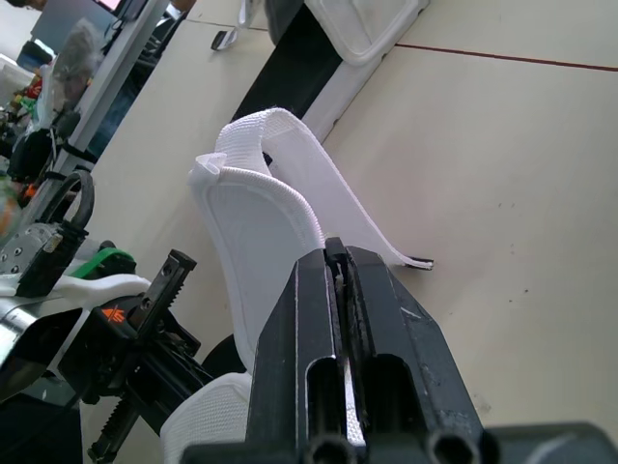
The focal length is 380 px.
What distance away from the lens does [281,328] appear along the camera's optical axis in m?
0.069

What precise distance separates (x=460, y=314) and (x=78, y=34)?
4.521ft

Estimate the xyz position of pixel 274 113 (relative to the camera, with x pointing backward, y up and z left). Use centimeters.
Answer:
(-13.0, 4.1, 1.2)

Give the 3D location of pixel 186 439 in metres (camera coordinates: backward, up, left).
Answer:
(-0.136, -0.075, 0.044)

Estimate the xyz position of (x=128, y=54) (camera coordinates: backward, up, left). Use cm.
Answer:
(-105.3, 50.4, 50.8)

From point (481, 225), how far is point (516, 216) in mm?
15

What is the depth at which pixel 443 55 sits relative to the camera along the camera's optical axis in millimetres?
217

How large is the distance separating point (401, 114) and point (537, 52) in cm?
7.2

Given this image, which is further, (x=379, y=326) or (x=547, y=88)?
(x=547, y=88)

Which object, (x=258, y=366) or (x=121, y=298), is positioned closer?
(x=258, y=366)

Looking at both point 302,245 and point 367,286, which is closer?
point 367,286

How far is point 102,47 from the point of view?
3.834ft

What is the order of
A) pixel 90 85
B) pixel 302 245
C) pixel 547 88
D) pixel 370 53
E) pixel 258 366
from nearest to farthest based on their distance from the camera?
pixel 258 366
pixel 302 245
pixel 547 88
pixel 370 53
pixel 90 85

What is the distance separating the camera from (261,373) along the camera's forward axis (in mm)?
63

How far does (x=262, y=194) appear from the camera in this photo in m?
0.113

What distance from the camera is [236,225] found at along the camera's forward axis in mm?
121

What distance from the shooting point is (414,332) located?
0.216 feet

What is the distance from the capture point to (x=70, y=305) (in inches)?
6.36

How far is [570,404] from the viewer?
126 millimetres

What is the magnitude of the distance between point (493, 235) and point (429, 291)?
0.123ft

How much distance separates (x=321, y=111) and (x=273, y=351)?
0.209m

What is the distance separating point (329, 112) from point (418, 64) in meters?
0.062

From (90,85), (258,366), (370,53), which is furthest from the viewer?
(90,85)
